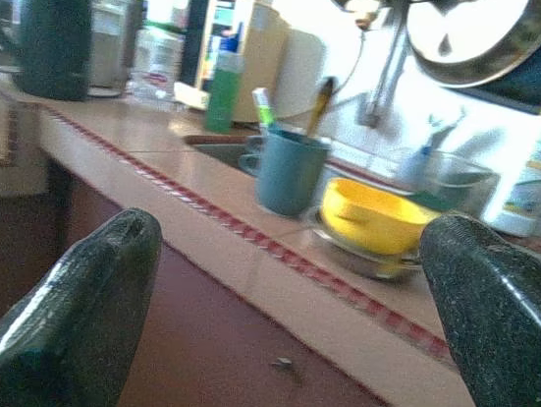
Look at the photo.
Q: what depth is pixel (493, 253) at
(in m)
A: 0.07m
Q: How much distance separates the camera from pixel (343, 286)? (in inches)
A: 15in
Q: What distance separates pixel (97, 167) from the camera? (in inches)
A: 24in
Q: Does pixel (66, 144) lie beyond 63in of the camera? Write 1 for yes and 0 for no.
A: 0
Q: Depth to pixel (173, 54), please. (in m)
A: 1.09m
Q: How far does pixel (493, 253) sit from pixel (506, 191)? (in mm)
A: 716mm
